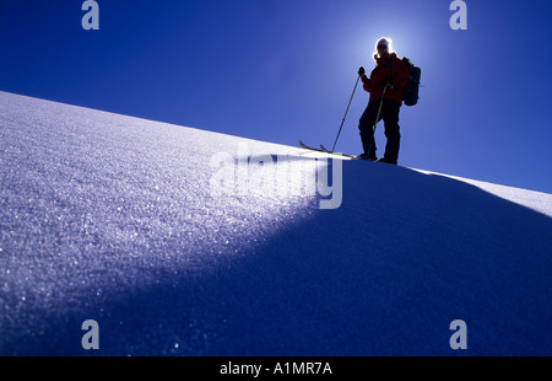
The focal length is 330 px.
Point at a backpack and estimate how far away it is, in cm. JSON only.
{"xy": [411, 84], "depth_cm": 420.0}
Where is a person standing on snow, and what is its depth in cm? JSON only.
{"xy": [385, 105], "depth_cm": 418.5}
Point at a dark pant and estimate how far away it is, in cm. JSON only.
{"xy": [389, 128], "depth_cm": 413.7}
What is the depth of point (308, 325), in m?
1.103
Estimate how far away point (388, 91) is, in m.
4.163
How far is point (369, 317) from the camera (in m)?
1.132
